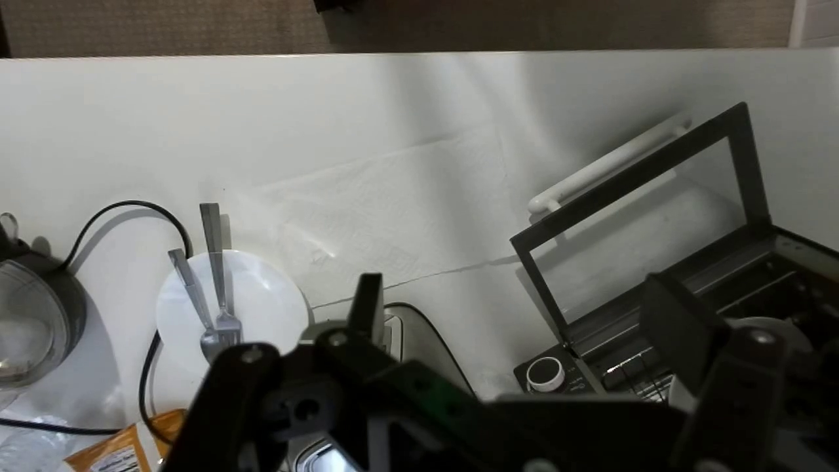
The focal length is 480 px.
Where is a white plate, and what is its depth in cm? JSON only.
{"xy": [269, 303], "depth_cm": 56.8}
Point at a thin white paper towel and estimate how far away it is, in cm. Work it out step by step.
Location: (400, 215)
Opposite edges: (277, 251), (506, 188)
Span in pixels = √((506 − 277)² + (251 − 188)²) = 238 px
Real span ≈ 27.4 cm
Distance from the camera = focal length × real span ÷ span in pixels = 480 × 27.4 ÷ 238 = 55.3 cm
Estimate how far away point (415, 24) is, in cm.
113.2
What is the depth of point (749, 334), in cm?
11.9
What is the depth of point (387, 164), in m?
0.54
